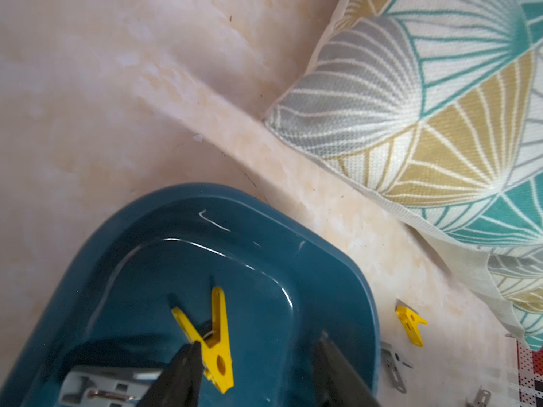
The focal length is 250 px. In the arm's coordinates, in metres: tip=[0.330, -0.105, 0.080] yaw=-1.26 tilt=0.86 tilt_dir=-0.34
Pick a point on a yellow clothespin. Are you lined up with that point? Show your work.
Yellow clothespin: at (217, 359)
Going straight down, the gripper lands at: (194, 323)
Gap right in the image: about 0.013 m
Gap up in the image: about -0.020 m
Image right, in the arm's axes = (cos(yaw), sin(yaw)) = (cos(-1.26), sin(-1.26)) = (0.306, -0.952)
Image up, in the arm's axes = (-sin(yaw), cos(yaw)) = (0.952, 0.306)
Move = gap right * image right + gap up * image up = 0.013 * (0.306, -0.952) + (-0.020) * (0.952, 0.306) = (-0.015, -0.018) m
Goal = tip + move = (0.330, -0.105) + (-0.015, -0.018) = (0.315, -0.123) m
Length of the move = sqrt((-0.015)^2 + (-0.018)^2) = 0.023 m
Lined up (within 0.02 m)? 0.023 >= 0.02, so no
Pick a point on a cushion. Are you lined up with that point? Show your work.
Cushion: at (445, 101)
Going straight down, the gripper lands at: (194, 323)
Gap right in the image: about 0.075 m
Gap up in the image: about 0.102 m
Image right, in the arm's axes = (cos(yaw), sin(yaw)) = (cos(-1.26), sin(-1.26)) = (0.306, -0.952)
Image up, in the arm's axes = (-sin(yaw), cos(yaw)) = (0.952, 0.306)
Move = gap right * image right + gap up * image up = 0.075 * (0.306, -0.952) + 0.102 * (0.952, 0.306) = (0.120, -0.040) m
Goal = tip + move = (0.330, -0.105) + (0.120, -0.040) = (0.450, -0.145) m
Length of the move = sqrt(0.120^2 + (-0.040)^2) = 0.126 m
Lined up (within 0.02 m)? 0.126 >= 0.02, so no
